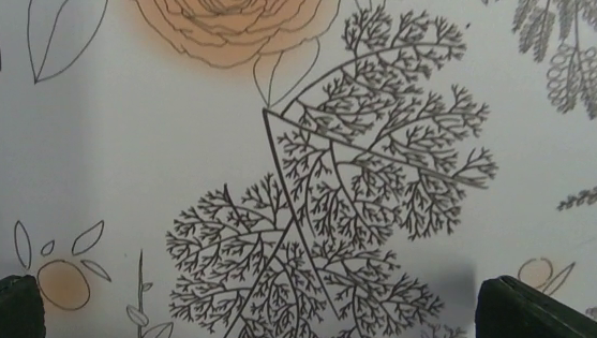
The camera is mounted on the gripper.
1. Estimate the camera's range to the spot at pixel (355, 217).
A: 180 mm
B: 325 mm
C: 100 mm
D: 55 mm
C
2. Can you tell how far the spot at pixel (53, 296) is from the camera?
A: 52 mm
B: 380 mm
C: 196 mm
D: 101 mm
D
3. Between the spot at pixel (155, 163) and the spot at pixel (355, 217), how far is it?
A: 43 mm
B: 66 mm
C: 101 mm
A
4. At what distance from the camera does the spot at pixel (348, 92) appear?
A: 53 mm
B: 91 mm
B
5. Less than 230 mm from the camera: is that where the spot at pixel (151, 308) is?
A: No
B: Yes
B
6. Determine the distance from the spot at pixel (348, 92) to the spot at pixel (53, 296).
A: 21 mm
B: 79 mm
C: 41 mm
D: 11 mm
B
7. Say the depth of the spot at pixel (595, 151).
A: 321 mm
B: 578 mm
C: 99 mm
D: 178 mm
C
